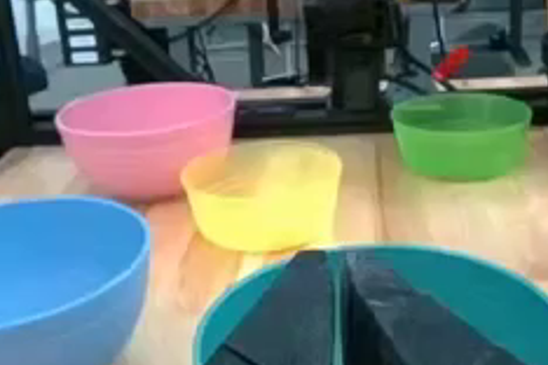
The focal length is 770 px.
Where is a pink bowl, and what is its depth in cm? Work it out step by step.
Position in the image: (137, 139)
Edges: (66, 149), (229, 135)
Apparent size = sqrt((229 - 66)**2 + (149 - 135)**2) = 164 px
Actual size ~ 13.0 cm
Distance = focal length * actual size / apparent size = 770 * 13.0 / 164 = 61.0 cm
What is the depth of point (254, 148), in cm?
70.9
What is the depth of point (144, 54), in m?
0.81
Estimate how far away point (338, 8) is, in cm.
72.1
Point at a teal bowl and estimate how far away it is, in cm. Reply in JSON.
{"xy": [528, 326], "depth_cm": 31.4}
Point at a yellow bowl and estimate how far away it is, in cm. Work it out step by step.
Position in the image: (242, 223)
Edges: (188, 197), (336, 197)
Apparent size = 336 - 188 = 148 px
Actual size ~ 10.4 cm
Distance = focal length * actual size / apparent size = 770 * 10.4 / 148 = 54.1 cm
